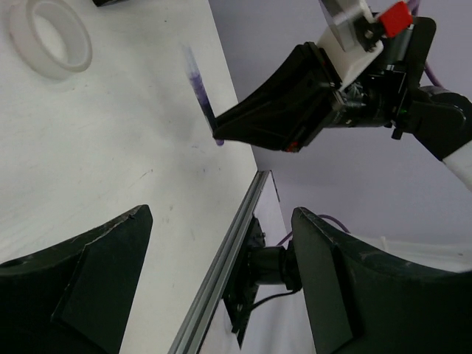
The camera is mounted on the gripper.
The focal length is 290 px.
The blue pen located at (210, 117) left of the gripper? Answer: Yes.
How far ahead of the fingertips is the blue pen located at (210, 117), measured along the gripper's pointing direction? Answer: 15.3 centimeters.
